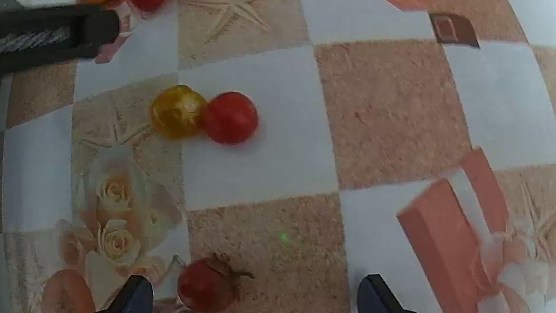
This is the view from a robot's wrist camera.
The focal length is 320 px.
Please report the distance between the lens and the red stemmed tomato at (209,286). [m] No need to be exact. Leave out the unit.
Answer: 0.11
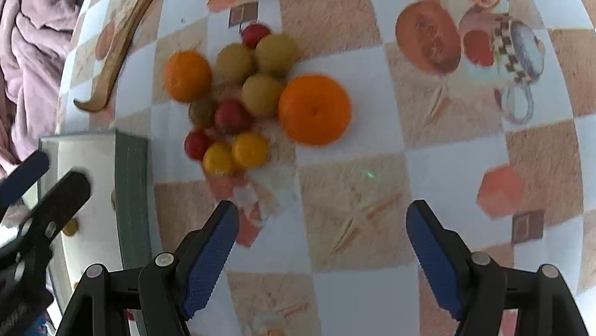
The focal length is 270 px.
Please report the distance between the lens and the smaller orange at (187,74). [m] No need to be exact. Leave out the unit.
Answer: 0.16
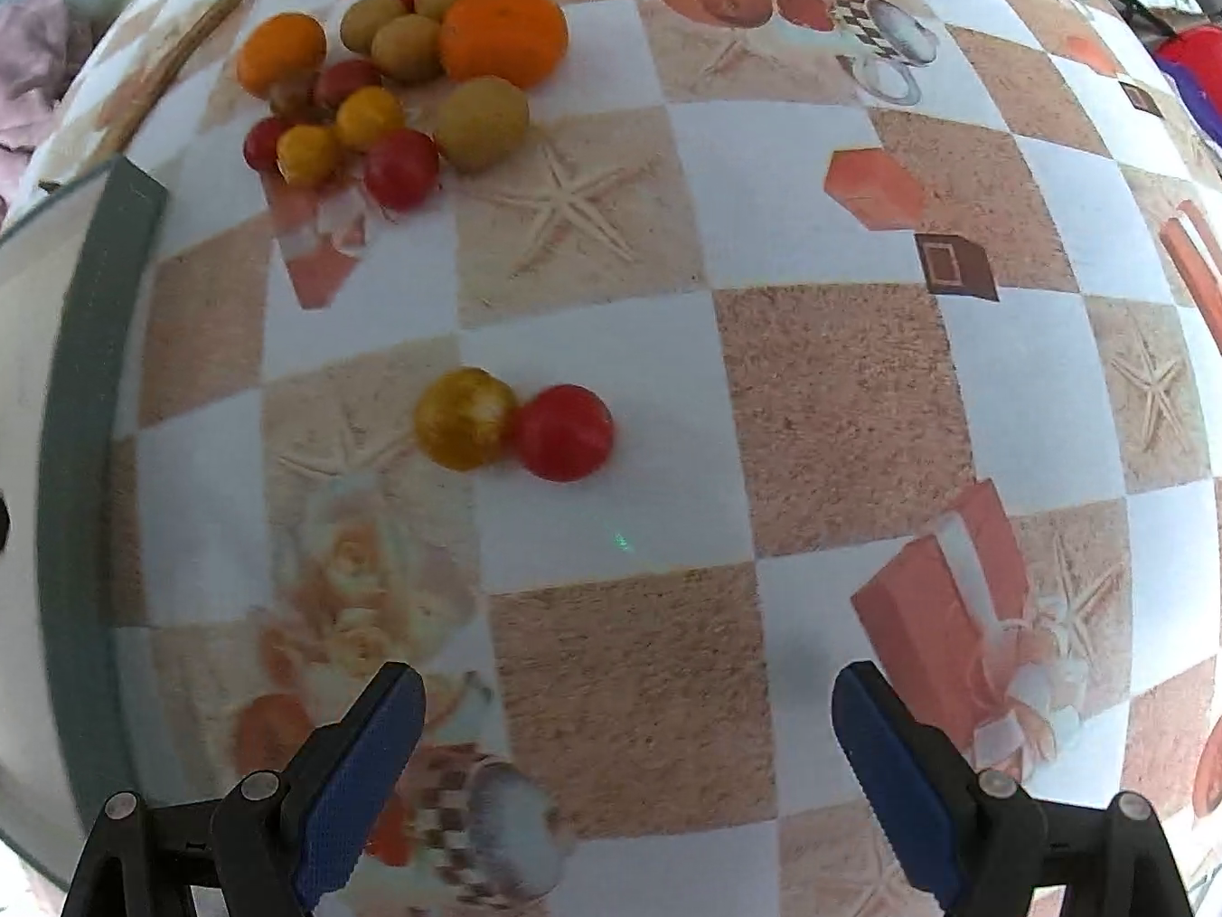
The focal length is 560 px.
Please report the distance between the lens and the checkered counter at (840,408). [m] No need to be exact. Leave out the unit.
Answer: 0.13
